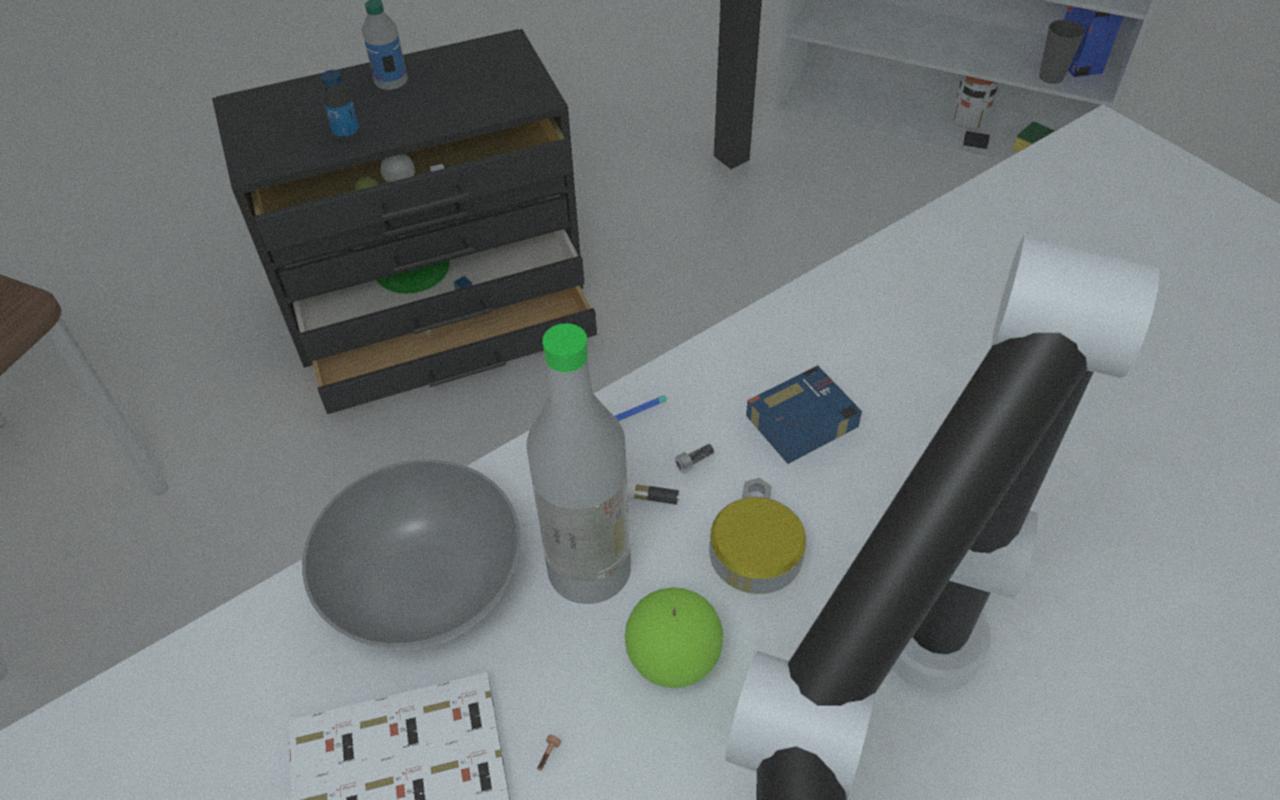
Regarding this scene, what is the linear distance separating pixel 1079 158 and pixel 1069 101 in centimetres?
128.3

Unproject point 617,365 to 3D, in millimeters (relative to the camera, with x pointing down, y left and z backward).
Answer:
(-67, 43, -2022)

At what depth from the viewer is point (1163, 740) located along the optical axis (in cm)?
83.7

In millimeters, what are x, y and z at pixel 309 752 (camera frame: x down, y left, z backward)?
(277, 260, -825)

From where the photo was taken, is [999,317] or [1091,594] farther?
[1091,594]

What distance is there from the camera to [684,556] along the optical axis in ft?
3.13

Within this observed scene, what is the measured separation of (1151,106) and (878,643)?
2.38 m

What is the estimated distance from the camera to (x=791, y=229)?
7.424 ft

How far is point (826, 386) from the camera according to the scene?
104.3 centimetres

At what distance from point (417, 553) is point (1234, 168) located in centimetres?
219.4

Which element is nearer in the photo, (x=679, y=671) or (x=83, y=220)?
(x=679, y=671)

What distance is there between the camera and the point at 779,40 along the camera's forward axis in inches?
107.56

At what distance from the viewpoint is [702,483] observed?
3.294ft

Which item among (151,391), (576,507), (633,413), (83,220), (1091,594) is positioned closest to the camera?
(576,507)

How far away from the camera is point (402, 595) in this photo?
92.8cm

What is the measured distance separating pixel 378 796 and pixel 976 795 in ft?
1.51

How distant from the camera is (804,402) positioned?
1.03 meters

